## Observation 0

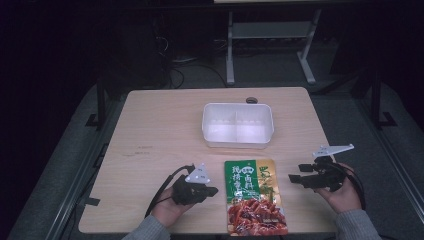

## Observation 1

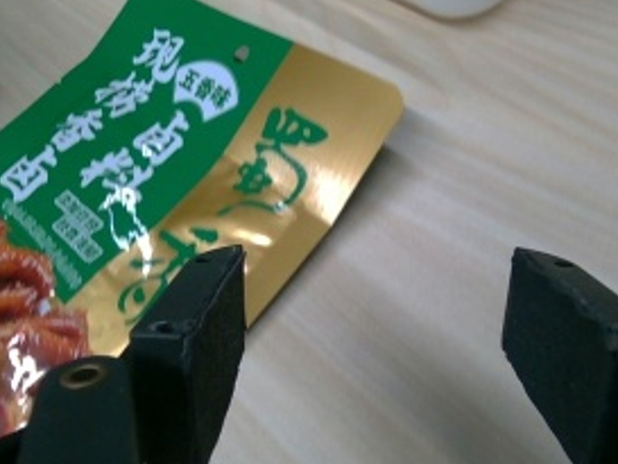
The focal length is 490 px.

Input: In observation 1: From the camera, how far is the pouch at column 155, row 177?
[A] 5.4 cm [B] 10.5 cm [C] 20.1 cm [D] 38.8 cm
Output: [C] 20.1 cm
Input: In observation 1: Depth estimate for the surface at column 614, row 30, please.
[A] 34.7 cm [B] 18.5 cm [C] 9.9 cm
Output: [B] 18.5 cm
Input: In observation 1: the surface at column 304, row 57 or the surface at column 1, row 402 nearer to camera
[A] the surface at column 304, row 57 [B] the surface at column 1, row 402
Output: [B] the surface at column 1, row 402
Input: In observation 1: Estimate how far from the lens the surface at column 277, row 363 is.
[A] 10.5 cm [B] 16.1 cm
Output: [B] 16.1 cm
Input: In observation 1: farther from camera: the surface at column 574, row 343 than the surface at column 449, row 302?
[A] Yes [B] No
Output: [B] No
